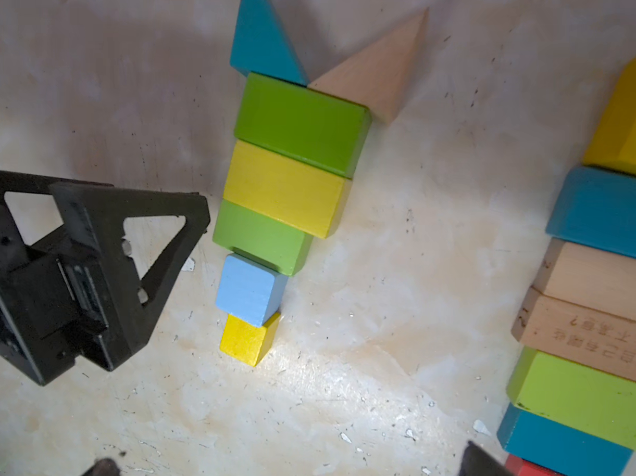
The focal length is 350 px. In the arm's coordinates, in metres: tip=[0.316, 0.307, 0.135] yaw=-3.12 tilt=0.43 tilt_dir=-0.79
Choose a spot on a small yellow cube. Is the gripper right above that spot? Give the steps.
Small yellow cube: at (247, 338)
Going straight down, the gripper lands at: (354, 334)
Offset right in the picture ≈ -0.058 m
Offset up in the picture ≈ -0.001 m
Picture right, in the arm's axes = (cos(yaw), sin(yaw)) = (cos(-3.12), sin(-3.12)) = (-1.000, -0.022)
Picture up, in the arm's axes = (-sin(yaw), cos(yaw)) = (0.022, -1.000)
Move = offset right × picture right + offset up × picture up = -0.058 × (-1.000, -0.022) + (-0.001) × (0.022, -1.000) = (0.058, 0.002) m
Target = tip + move = (0.316, 0.307) + (0.058, 0.002) = (0.374, 0.309) m
Length of the move = √(0.058² + 0.002²) = 0.058 m
Lined up (within 0.02 m)? 0.058 ≥ 0.02, so no
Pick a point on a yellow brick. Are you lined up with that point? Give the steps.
Yellow brick: at (285, 188)
Going straight down, the gripper lands at: (354, 334)
Offset right in the picture ≈ -0.033 m
Offset up in the picture ≈ 0.078 m
Picture right, in the arm's axes = (cos(yaw), sin(yaw)) = (cos(-3.12), sin(-3.12)) = (-1.000, -0.022)
Picture up, in the arm's axes = (-sin(yaw), cos(yaw)) = (0.022, -1.000)
Move = offset right × picture right + offset up × picture up = -0.033 × (-1.000, -0.022) + 0.078 × (0.022, -1.000) = (0.035, -0.077) m
Target = tip + move = (0.316, 0.307) + (0.035, -0.077) = (0.351, 0.230) m
Length of the move = √(0.035² + (-0.077)²) = 0.085 m
Lined up (within 0.02 m)? 0.085 ≥ 0.02, so no
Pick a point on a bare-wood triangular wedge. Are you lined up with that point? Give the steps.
Bare-wood triangular wedge: at (376, 73)
Going straight down, the gripper lands at: (354, 334)
Offset right in the picture ≈ 0.010 m
Offset up in the picture ≈ 0.124 m
Picture right, in the arm's axes = (cos(yaw), sin(yaw)) = (cos(-3.12), sin(-3.12)) = (-1.000, -0.022)
Picture up, in the arm's axes = (-sin(yaw), cos(yaw)) = (0.022, -1.000)
Move = offset right × picture right + offset up × picture up = 0.010 × (-1.000, -0.022) + 0.124 × (0.022, -1.000) = (-0.007, -0.124) m
Target = tip + move = (0.316, 0.307) + (-0.007, -0.124) = (0.309, 0.183) m
Length of the move = √((-0.007)² + (-0.124)²) = 0.124 m
Lined up (within 0.02 m)? 0.124 ≥ 0.02, so no
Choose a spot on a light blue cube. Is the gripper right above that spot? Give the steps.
Light blue cube: at (249, 288)
Going straight down, the gripper lands at: (354, 334)
Offset right in the picture ≈ -0.053 m
Offset up in the picture ≈ 0.028 m
Picture right, in the arm's axes = (cos(yaw), sin(yaw)) = (cos(-3.12), sin(-3.12)) = (-1.000, -0.022)
Picture up, in the arm's axes = (-sin(yaw), cos(yaw)) = (0.022, -1.000)
Move = offset right × picture right + offset up × picture up = -0.053 × (-1.000, -0.022) + 0.028 × (0.022, -1.000) = (0.054, -0.027) m
Target = tip + move = (0.316, 0.307) + (0.054, -0.027) = (0.370, 0.280) m
Length of the move = √(0.054² + (-0.027)²) = 0.060 m
Lined up (within 0.02 m)? 0.060 ≥ 0.02, so no
